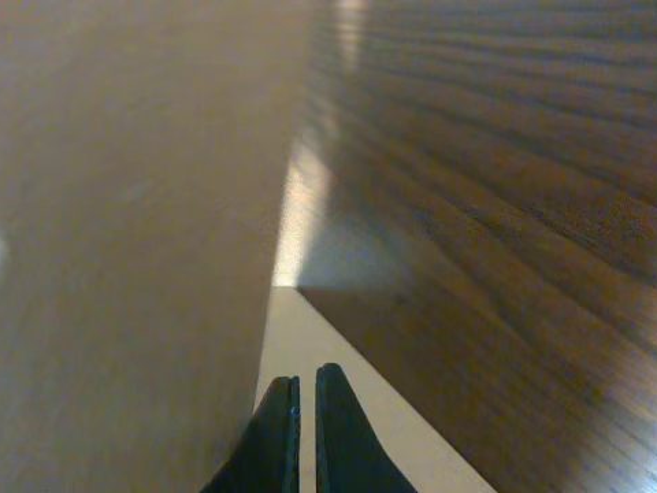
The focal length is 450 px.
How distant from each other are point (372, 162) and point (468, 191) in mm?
64

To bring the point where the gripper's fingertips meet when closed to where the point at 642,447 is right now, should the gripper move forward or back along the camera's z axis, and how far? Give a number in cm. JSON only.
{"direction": "forward", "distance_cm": 1.8}

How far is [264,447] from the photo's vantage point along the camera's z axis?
62 millimetres

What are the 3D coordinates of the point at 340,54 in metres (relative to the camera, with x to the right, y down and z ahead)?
(0.006, -0.105, 0.243)

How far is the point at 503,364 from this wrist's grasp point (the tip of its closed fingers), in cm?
8.2

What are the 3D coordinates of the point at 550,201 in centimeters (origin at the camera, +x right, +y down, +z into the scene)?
(6.5, -1.3, 13.5)

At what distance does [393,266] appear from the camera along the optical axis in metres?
0.20

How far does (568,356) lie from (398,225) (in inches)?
3.42

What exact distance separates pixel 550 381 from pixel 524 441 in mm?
22

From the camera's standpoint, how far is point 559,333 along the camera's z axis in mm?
131

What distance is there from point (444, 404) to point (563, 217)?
8.1 centimetres

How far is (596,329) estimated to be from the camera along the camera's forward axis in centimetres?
12.3

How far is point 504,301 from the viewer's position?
0.485ft

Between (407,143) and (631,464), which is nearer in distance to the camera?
(631,464)

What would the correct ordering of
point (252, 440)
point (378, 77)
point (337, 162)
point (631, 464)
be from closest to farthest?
point (252, 440)
point (631, 464)
point (378, 77)
point (337, 162)

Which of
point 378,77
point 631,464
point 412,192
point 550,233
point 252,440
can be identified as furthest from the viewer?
point 378,77

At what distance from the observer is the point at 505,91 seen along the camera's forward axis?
5.88 inches

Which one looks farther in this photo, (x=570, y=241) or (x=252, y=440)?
(x=570, y=241)

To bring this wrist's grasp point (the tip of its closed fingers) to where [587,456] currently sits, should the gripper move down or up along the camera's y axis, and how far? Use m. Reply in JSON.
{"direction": "down", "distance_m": 0.022}

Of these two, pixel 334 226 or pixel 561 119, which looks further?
pixel 334 226

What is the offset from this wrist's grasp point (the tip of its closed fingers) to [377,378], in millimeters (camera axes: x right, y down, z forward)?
(28, 26, 109)

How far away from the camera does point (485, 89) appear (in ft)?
0.51

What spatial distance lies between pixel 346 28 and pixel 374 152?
0.08 metres

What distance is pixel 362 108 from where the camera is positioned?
22.4 cm

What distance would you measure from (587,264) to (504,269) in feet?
0.09

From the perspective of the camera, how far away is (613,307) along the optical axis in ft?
0.39

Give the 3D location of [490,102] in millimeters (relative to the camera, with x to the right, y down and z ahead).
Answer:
(55, -49, 155)
